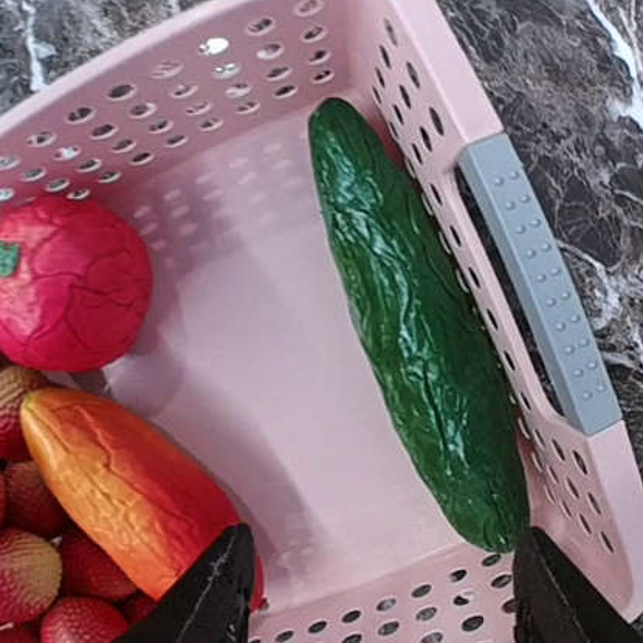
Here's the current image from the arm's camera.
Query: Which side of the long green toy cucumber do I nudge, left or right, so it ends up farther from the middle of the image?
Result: left
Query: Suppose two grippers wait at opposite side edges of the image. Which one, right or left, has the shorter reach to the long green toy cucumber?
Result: right
